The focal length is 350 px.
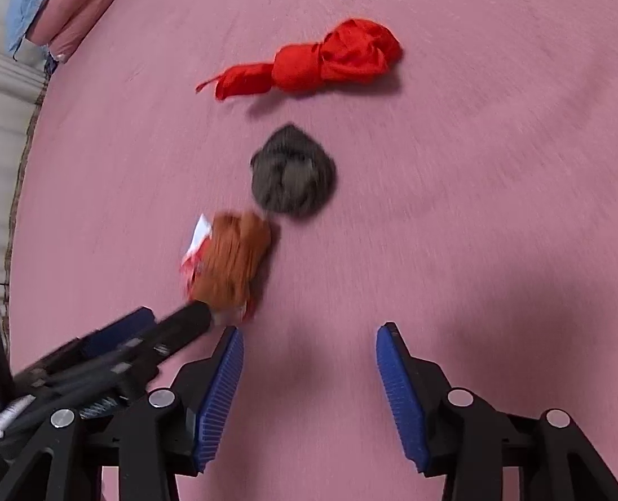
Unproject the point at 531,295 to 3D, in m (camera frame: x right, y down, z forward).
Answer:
(0.127, 0.026, 0.167)

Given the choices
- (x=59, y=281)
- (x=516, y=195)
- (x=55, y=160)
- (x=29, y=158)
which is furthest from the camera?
(x=29, y=158)

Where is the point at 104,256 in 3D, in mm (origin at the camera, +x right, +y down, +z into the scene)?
(-295, 10, 438)

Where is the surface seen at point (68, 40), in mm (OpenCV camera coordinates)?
(-956, -829, 934)

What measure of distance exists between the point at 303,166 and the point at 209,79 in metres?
0.21

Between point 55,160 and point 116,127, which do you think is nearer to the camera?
point 116,127

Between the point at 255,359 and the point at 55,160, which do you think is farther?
the point at 55,160

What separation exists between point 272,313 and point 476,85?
22.4cm

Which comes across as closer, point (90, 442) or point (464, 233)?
point (90, 442)

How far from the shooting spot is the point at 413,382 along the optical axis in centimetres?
8.9

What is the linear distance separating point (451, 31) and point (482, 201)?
5.42 inches

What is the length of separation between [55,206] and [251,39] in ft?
2.05

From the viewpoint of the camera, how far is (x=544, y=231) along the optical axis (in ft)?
0.55

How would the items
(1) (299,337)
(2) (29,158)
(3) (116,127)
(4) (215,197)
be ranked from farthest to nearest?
(2) (29,158) > (3) (116,127) > (4) (215,197) > (1) (299,337)

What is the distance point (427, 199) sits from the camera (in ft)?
0.69

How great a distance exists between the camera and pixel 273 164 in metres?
0.23

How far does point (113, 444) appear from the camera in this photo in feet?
0.21

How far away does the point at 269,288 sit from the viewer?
267 mm

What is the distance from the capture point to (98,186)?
1.609 ft

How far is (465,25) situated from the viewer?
0.664 ft

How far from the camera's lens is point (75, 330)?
0.48 meters

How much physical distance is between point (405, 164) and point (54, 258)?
71.4 centimetres

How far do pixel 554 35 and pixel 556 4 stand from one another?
3.7 cm
